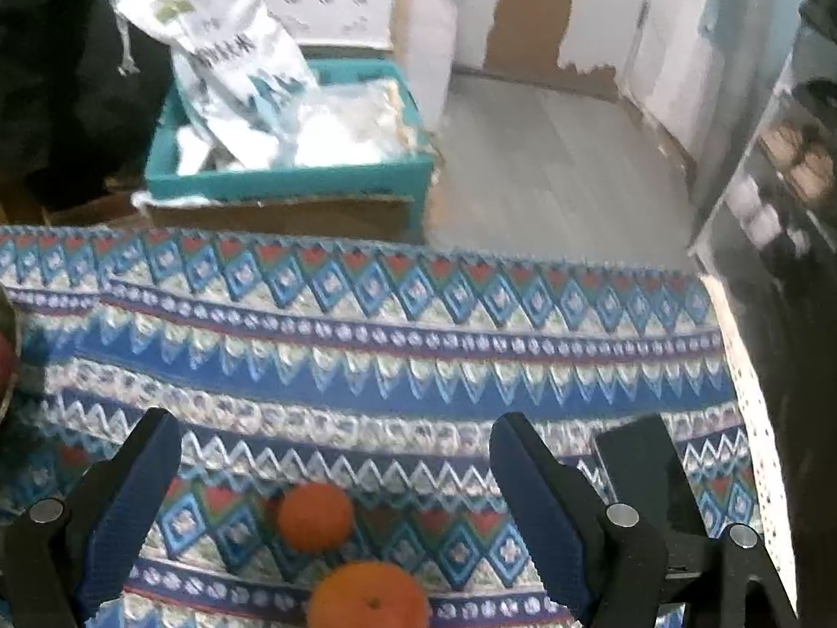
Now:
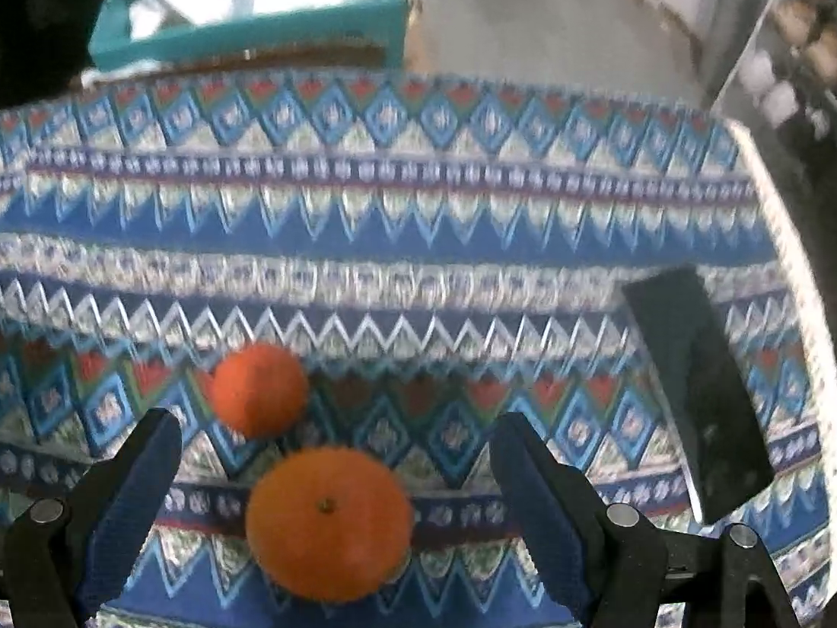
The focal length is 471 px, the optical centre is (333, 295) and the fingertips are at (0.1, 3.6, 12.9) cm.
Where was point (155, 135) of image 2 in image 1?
[220, 287]
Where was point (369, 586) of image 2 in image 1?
out of view
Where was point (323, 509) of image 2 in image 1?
[370, 605]
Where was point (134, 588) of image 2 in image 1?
out of view
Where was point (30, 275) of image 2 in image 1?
[111, 401]
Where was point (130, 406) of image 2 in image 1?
[203, 521]
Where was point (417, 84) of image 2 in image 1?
[442, 259]
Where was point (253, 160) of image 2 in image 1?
[305, 321]
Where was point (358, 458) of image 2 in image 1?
[387, 568]
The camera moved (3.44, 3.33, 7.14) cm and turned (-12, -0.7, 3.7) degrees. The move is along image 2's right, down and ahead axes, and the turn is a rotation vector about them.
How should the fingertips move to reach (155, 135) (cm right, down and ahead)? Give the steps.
Match in image 1: (220, 287)
Lens distortion: too large to triangulate
Depth ≈ 30.3 cm
Right of the camera ≈ -12.6 cm
Down from the camera ≈ -11.3 cm
Offset = (right, down, depth) − fingertips = (-12.6, -11.3, 30.3) − (0.1, 3.6, 12.9) = (-12.7, -14.9, 17.4) cm
Between the fingers? no
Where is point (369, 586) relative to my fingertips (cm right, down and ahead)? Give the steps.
Match in image 1: out of view, so can't triangulate
Depth ≈ 15.4 cm
Right of the camera ≈ 1.4 cm
Down from the camera ≈ 11.1 cm
Offset = (right, down, depth) − fingertips = (1.4, 11.1, 15.4) − (0.1, 3.6, 12.9) = (1.3, 7.5, 2.5) cm
Between the fingers? no
